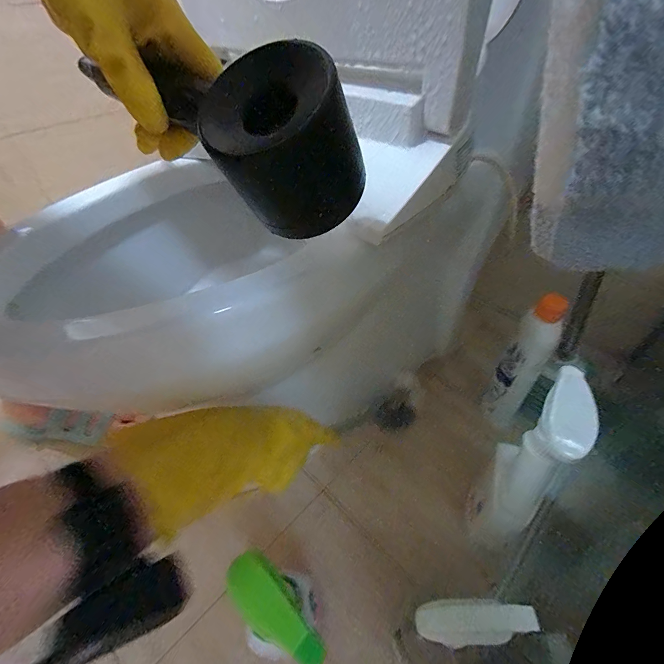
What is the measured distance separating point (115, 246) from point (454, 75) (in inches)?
14.98

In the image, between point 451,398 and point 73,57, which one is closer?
point 451,398

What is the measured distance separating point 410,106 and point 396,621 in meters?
0.565

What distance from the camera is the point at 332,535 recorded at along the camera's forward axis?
48.5 cm

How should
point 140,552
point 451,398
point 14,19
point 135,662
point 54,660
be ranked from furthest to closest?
point 14,19, point 451,398, point 135,662, point 140,552, point 54,660

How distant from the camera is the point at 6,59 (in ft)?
3.719

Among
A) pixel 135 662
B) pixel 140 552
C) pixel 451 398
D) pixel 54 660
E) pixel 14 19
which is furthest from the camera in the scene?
pixel 14 19

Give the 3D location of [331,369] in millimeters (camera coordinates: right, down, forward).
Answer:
(-1, 72, 648)

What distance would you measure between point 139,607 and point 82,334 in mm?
231

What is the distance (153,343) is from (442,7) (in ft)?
1.206

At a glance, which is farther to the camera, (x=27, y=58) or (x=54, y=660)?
(x=27, y=58)

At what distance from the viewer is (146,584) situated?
0.719 ft

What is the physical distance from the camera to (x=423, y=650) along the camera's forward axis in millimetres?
395

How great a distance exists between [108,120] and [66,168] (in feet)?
0.831

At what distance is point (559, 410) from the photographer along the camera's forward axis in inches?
11.67

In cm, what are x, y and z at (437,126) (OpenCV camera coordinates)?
(8.7, -17.0, 27.7)

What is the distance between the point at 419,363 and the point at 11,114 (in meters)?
1.660

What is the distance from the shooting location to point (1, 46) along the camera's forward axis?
1114mm

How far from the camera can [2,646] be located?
173 mm

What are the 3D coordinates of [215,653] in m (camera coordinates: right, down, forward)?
(-0.140, 0.385, 0.400)

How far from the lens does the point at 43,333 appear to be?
0.971ft

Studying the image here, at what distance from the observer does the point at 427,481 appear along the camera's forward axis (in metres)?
0.538

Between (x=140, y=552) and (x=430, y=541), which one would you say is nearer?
(x=140, y=552)
